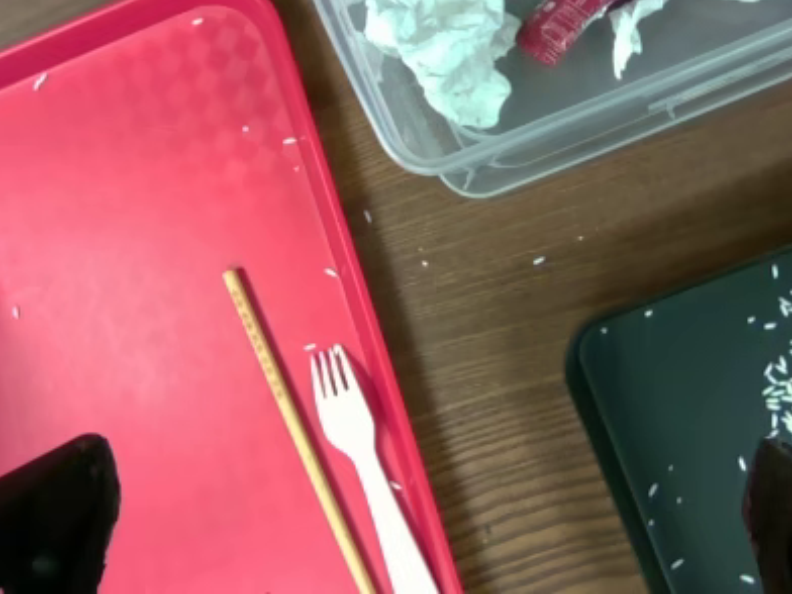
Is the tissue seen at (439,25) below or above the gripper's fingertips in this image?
above

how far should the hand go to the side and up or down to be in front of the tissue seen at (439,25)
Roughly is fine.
right: 0 cm, then up: 3 cm

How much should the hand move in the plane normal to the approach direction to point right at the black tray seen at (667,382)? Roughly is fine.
right: 11 cm, then down: 13 cm

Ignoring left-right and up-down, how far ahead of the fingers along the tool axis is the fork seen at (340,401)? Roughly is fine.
19 cm

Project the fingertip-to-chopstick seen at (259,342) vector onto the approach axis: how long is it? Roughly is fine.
21 cm

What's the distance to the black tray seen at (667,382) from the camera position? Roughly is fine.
31 cm

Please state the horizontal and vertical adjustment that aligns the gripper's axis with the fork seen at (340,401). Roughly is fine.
left: 5 cm, then down: 15 cm

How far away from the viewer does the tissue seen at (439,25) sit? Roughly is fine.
29 cm

